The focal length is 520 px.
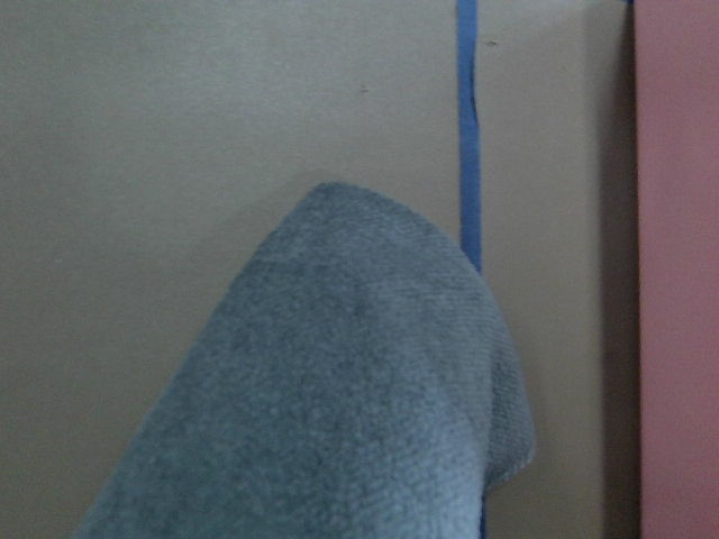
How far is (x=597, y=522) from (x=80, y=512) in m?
0.21

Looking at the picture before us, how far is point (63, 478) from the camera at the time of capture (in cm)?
15.9

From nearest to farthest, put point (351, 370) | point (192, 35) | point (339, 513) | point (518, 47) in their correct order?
point (339, 513) → point (351, 370) → point (192, 35) → point (518, 47)

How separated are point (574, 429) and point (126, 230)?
0.650ft

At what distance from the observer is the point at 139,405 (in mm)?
167

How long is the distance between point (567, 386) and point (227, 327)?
6.01 inches

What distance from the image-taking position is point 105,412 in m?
0.16

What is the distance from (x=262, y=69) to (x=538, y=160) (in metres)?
0.12

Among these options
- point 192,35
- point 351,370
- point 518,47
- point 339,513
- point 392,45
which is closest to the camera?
point 339,513

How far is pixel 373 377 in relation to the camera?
13.9 cm

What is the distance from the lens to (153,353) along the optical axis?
6.68 inches

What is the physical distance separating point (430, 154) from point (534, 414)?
0.12 meters

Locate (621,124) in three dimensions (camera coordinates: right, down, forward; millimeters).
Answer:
(122, -67, 242)

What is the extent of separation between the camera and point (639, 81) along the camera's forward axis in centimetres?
23.6

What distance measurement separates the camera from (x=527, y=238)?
0.731ft

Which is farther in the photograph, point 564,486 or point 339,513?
point 564,486

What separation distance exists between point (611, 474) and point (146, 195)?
22.6cm

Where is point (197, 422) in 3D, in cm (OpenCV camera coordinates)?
(-4.3, 4.0, 13.5)

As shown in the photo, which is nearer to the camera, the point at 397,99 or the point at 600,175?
the point at 397,99

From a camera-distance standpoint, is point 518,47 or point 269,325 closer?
point 269,325

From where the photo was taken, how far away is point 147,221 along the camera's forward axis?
0.17 metres

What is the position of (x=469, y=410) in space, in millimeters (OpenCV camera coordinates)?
(31, 41, 147)

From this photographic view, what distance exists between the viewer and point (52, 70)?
16.2 cm
